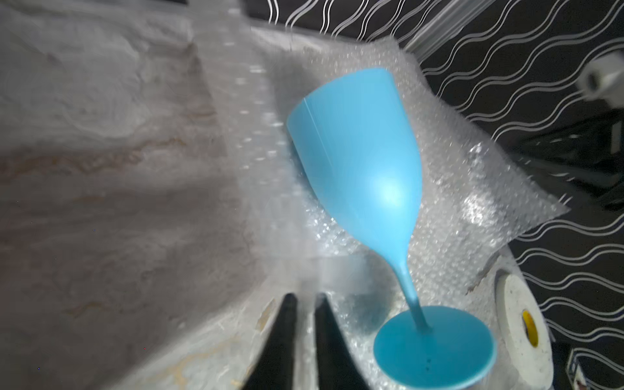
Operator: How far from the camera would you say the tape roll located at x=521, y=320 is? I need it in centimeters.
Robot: 28.6
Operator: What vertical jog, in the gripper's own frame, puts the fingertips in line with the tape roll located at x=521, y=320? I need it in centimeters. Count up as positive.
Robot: -18.8
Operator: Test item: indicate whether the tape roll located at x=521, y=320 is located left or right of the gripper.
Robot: right
